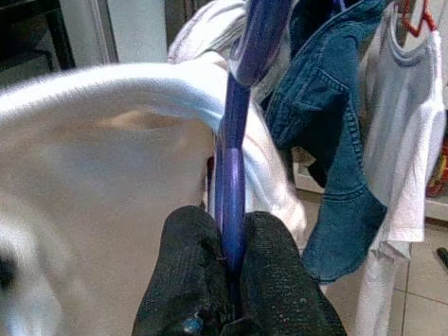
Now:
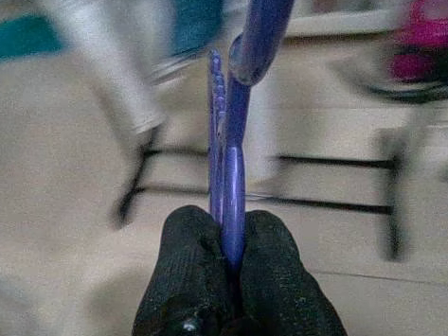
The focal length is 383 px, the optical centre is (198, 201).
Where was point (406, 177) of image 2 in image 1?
out of view
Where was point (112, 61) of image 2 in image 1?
hidden
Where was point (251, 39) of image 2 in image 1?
on the gripper
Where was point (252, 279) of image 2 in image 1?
on the gripper
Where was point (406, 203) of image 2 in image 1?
out of view
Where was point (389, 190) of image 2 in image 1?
out of view
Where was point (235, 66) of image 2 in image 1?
on the gripper
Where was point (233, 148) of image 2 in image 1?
on the gripper
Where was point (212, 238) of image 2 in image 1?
on the gripper
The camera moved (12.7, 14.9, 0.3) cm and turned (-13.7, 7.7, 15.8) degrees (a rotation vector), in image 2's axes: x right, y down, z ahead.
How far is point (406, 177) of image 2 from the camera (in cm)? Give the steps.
Same point in image 1: out of view, so can't triangulate
Depth by eye ≈ 88.6 cm
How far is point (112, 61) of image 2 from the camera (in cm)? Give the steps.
Same point in image 1: hidden, so can't triangulate
Depth by eye ≈ 58.8 cm
